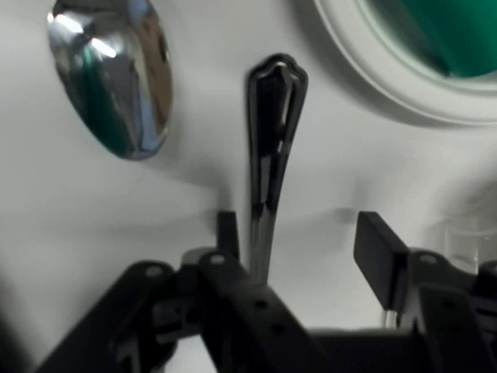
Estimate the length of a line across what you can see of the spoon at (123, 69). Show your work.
Physical size ≈ 3.4 cm
Opposite edges: (60, 80), (168, 62)
Size in the image = √((168 - 60)² + (80 - 62)²) = 109 px
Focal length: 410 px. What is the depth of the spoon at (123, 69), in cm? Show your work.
Depth = focal length × physical size / size in the image = 410 × 3.4 / 109 = 12.8 cm
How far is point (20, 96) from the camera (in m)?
0.150
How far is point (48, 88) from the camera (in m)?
0.150
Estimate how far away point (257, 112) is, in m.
0.157
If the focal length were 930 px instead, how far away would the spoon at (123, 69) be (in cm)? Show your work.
Depth = focal length × physical size / size in the image = 930 × 3.4 / 109 = 29.0 cm
